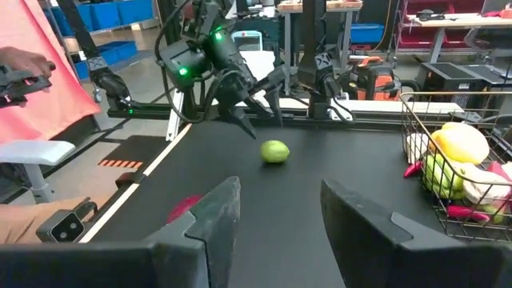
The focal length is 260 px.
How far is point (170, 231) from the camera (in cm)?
6.4
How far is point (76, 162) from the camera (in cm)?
227.4
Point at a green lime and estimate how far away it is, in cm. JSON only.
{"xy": [274, 150], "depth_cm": 53.4}
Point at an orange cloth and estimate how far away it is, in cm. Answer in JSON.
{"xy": [56, 108], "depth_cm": 225.8}
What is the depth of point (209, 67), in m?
0.474
